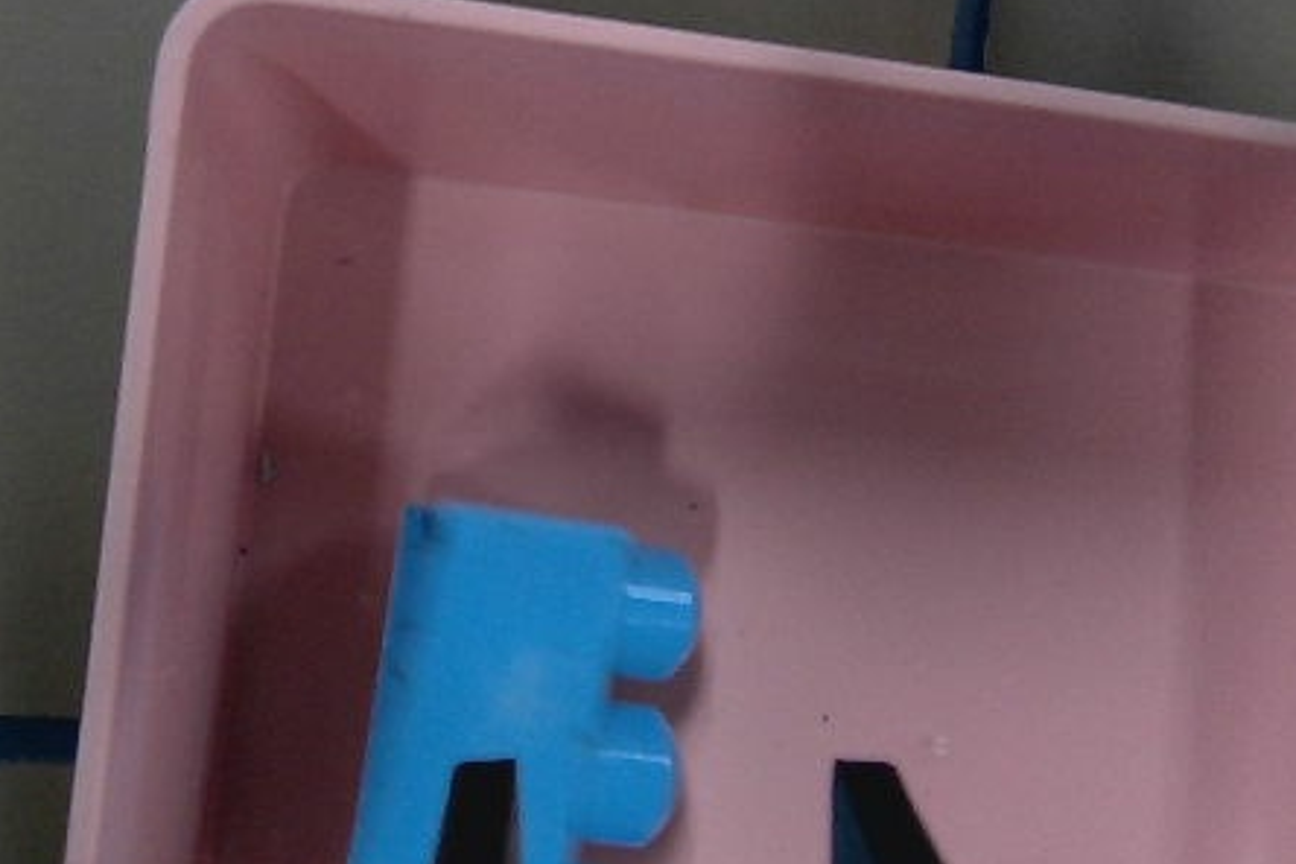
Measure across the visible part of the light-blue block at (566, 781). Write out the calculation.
Real size ≈ 5.7 cm
Opposite edges: (369, 750), (675, 798)
Size in the image = √((675 − 369)² + (798 − 750)²) = 310 px
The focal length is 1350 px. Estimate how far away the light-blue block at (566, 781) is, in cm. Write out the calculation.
Distance from the camera = focal length × real size / size in the image = 1350 × 5.7 / 310 = 24.8 cm
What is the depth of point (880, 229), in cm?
29.8
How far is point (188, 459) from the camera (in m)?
0.211
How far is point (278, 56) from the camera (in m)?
0.207
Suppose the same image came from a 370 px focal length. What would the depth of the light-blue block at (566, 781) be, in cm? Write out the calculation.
Distance from the camera = focal length × real size / size in the image = 370 × 5.7 / 310 = 6.8 cm
